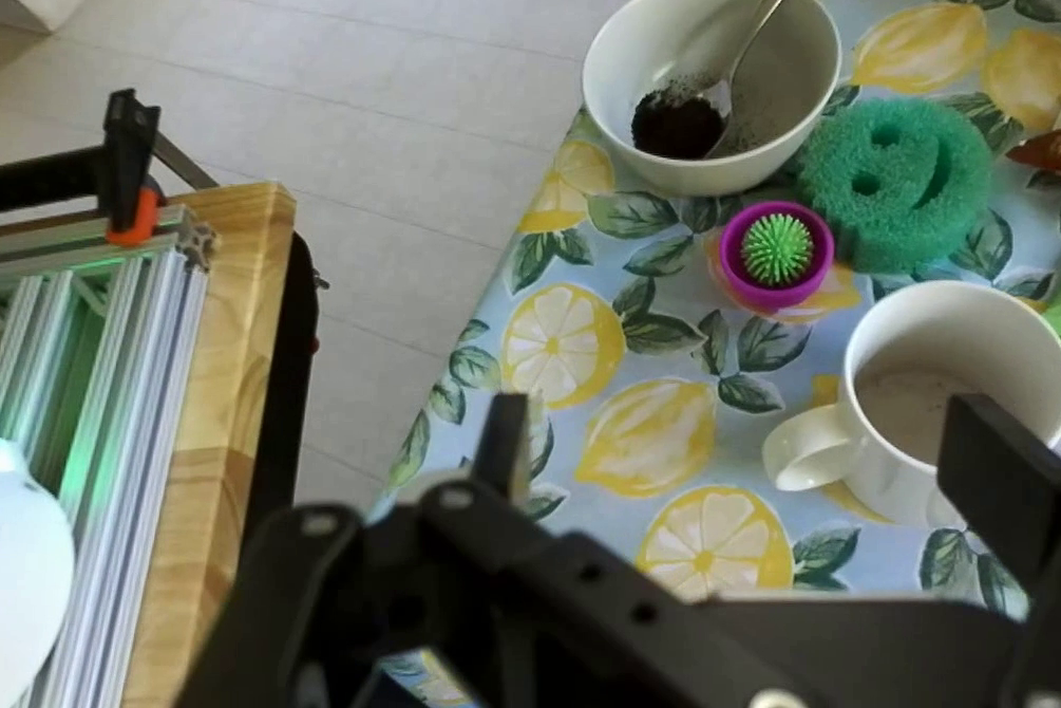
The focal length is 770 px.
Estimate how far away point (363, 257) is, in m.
1.491
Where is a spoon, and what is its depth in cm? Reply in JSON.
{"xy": [766, 10], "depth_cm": 45.1}
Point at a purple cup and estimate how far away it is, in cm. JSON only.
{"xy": [727, 263], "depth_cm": 42.2}
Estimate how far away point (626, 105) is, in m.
0.482
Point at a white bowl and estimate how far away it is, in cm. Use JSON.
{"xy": [602, 85], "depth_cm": 46.5}
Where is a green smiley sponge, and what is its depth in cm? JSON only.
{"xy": [897, 185], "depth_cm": 40.8}
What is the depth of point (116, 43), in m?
1.947
